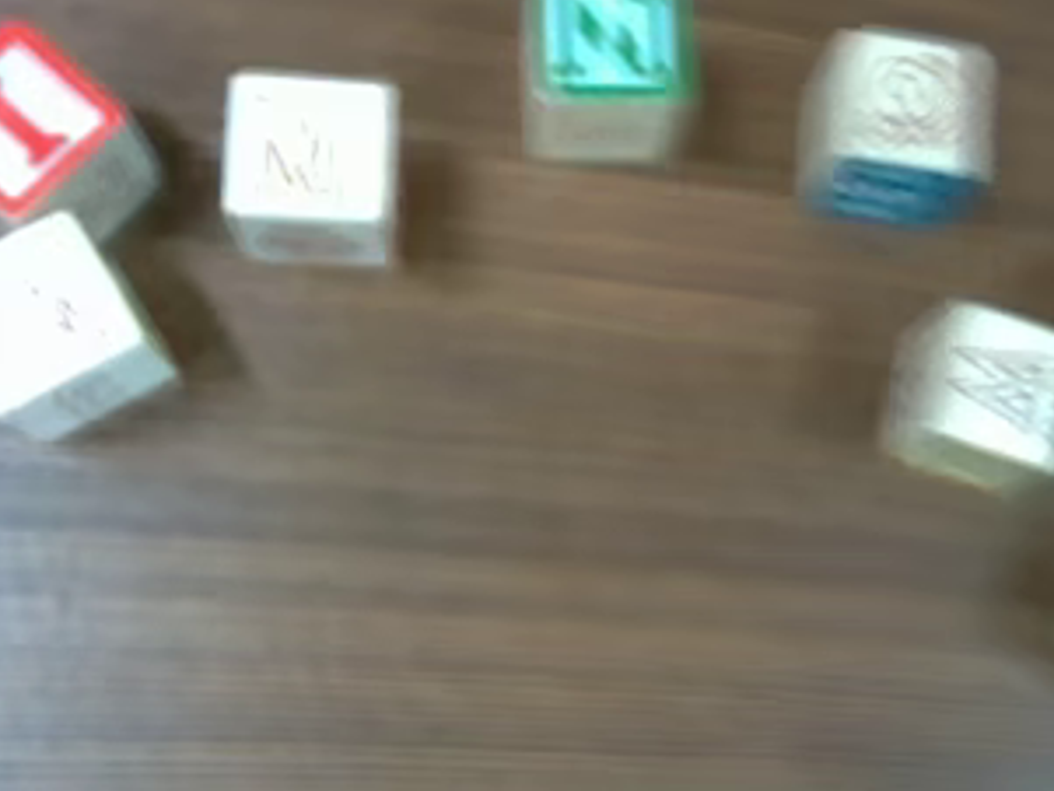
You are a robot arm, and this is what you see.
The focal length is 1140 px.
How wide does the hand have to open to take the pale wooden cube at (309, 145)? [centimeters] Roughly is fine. approx. 3 cm
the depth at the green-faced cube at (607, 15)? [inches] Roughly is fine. approx. 9 in
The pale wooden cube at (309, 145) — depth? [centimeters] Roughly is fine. approx. 22 cm
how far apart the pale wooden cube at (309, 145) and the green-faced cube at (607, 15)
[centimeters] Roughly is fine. approx. 7 cm
